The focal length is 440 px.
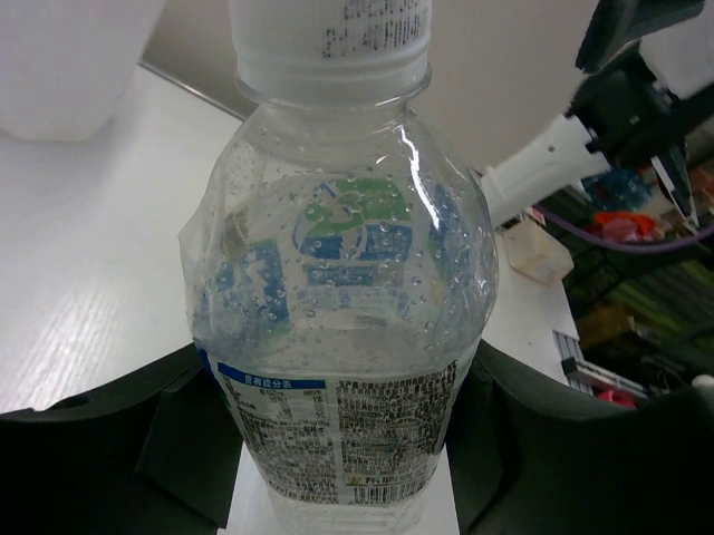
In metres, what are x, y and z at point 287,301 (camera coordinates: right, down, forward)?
(-0.013, 0.006, 0.079)

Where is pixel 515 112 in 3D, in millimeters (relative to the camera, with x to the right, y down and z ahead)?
(261, -264, 734)

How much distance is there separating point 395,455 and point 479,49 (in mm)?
697

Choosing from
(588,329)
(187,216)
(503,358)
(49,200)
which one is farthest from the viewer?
(588,329)

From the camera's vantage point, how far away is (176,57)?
689mm

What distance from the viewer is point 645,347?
112.33 inches

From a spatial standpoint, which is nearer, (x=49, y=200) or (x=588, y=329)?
(x=49, y=200)

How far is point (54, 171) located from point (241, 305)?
1.690 ft

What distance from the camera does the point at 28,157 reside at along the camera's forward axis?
46.5cm

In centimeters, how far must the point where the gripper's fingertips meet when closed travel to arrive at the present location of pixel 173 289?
39.0

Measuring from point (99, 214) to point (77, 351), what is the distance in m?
0.161

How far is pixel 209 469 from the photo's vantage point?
0.341 feet

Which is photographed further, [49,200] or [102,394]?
[49,200]

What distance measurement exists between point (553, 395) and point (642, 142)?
1.415ft

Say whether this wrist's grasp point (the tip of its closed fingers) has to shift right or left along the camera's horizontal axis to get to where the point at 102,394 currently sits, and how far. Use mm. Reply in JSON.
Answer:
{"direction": "left", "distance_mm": 41}

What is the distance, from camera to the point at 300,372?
7.8cm

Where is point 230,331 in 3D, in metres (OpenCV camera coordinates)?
(-0.024, 0.012, 0.082)

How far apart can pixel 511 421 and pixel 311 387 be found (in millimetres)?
35

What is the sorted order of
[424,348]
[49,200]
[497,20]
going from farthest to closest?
[497,20]
[49,200]
[424,348]

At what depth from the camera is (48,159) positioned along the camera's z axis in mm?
477

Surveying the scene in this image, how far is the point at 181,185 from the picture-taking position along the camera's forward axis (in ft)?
1.851

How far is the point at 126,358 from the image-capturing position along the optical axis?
1.370ft

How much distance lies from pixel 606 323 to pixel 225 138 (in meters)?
2.930

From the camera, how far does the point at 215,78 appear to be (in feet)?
2.342

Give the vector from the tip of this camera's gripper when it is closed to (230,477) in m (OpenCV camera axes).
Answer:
(-0.029, 0.039, -0.030)

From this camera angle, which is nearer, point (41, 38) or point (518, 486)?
point (518, 486)

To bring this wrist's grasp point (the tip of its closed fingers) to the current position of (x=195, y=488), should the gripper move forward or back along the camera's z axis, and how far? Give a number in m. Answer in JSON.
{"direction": "back", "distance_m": 0.053}
